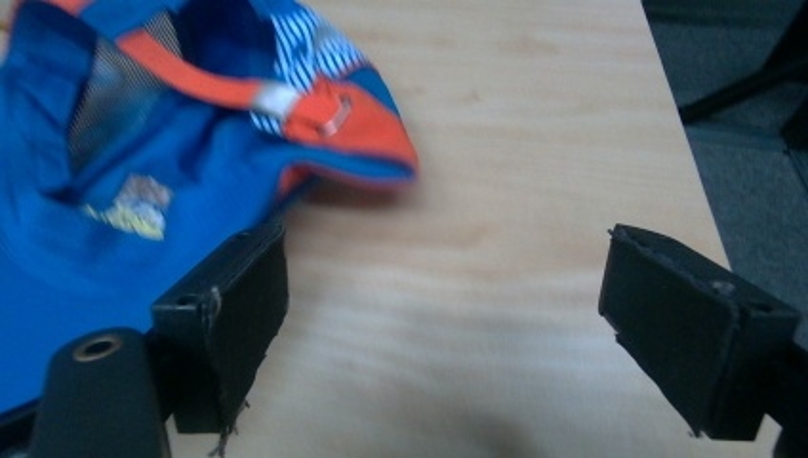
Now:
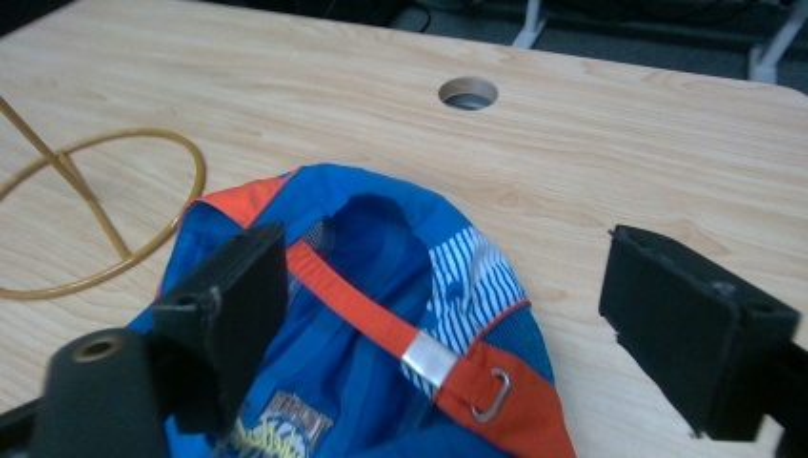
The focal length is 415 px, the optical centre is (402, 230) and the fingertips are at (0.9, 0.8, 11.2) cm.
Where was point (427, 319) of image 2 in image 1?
[273, 73]
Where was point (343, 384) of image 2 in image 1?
[203, 162]
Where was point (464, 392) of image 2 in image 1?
[310, 115]
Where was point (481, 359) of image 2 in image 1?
[324, 91]
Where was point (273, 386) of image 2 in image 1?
[124, 170]
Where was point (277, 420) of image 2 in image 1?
[132, 201]
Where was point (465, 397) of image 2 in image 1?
[312, 119]
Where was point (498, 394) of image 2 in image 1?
[341, 110]
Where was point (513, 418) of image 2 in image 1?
[357, 125]
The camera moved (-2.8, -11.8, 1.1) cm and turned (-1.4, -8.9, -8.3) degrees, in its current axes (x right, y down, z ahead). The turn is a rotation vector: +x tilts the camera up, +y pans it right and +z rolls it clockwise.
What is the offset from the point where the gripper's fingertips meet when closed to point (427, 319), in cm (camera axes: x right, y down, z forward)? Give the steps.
In image 1: (273, 73)
Lens distortion: small
Without the rotation = (273, 73) rotated by (1.4, 8.9, 8.3) degrees = (364, 54)
Shift in y = 54 - 319 = -265 px
Pixels from centre = 54 - 230 = -176 px
Depth = (focal length * move down - pixels from centre * move ahead) / shift = (415 * (-11.8) - (-176) * 1.1) / (-265) = (-4897 - (-193.6)) / (-265) = -4703.4 / (-265) = 17.7 cm
Right of the camera = (x - centre x) * depth / focal length = (427 - 402) * 17.7 / 415 = 1.1 cm
Down from the camera = (y - centre y) * depth / focal length = (319 - 230) * 17.7 / 415 = 3.8 cm
Offset = (right, down, depth) - fingertips = (1.1, 3.8, 17.7) - (0.9, 0.8, 11.2) = (0.2, 3.0, 6.5) cm
Between the fingers? no
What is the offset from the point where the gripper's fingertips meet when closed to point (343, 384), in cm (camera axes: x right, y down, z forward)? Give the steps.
In image 1: (203, 162)
Lens distortion: small
Without the rotation = (203, 162) rotated by (1.4, 8.9, 8.3) degrees = (288, 134)
Shift in y = 134 - 384 = -250 px
Pixels from centre = 134 - 230 = -96 px
Depth = (focal length * move down - pixels from centre * move ahead) / shift = (415 * (-11.8) - (-96) * 1.1) / (-250) = (-4897 - (-105.6)) / (-250) = -4791.4 / (-250) = 19.2 cm
Right of the camera = (x - centre x) * depth / focal length = (343 - 402) * 19.2 / 415 = -2.7 cm
Down from the camera = (y - centre y) * depth / focal length = (384 - 230) * 19.2 / 415 = 7.1 cm
Offset = (right, down, depth) - fingertips = (-2.7, 7.1, 19.2) - (0.9, 0.8, 11.2) = (-3.6, 6.3, 8.0) cm
Between the fingers? no
